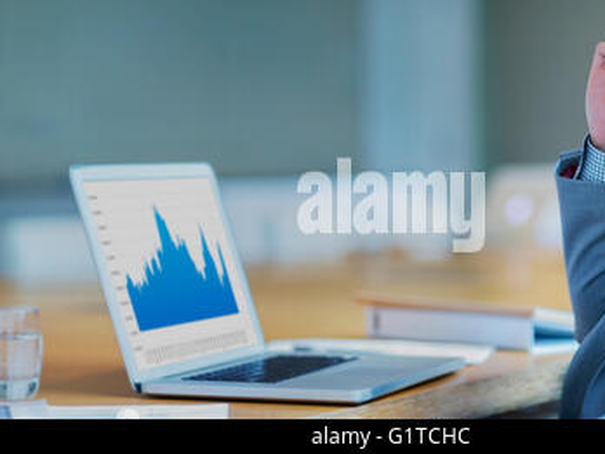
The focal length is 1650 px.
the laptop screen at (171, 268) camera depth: 5.6 ft
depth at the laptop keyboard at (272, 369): 5.5 ft
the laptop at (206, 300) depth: 5.7 ft
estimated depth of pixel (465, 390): 5.5 ft
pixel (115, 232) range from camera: 5.5 ft
